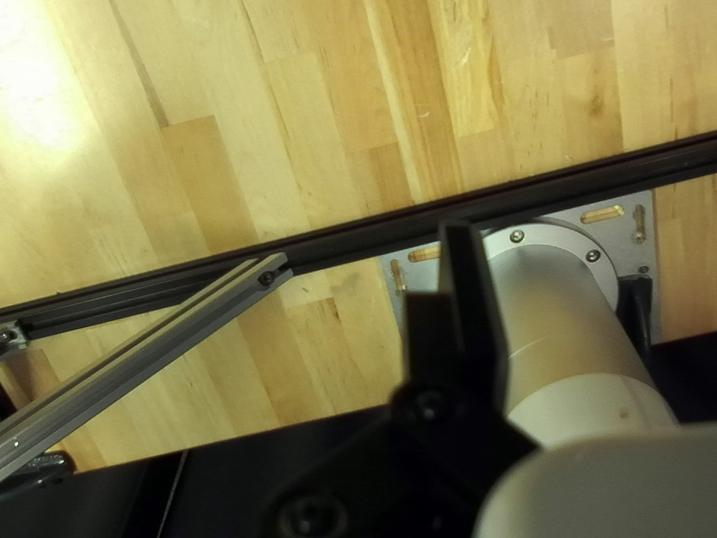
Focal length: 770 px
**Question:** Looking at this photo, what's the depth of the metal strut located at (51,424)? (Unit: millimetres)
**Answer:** 393 mm

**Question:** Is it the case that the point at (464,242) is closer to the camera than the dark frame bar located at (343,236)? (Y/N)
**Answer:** Y

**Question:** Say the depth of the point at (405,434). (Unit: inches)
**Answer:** 3.9 in

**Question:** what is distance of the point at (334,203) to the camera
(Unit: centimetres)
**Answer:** 50.7 cm

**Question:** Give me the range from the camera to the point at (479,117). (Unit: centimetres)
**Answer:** 48.0 cm

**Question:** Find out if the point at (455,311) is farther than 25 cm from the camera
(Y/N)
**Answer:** N

